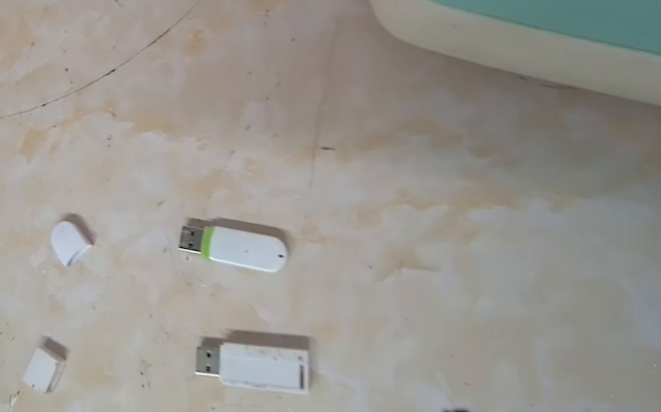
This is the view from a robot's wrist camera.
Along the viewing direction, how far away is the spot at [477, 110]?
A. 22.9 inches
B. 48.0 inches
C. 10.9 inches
C
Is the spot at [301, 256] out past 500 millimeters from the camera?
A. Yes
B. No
B
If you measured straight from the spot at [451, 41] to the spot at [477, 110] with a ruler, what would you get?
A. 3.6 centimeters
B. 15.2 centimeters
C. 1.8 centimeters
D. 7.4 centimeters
A
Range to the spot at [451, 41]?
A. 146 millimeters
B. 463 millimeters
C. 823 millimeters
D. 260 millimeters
D
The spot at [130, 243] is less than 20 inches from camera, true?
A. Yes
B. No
A
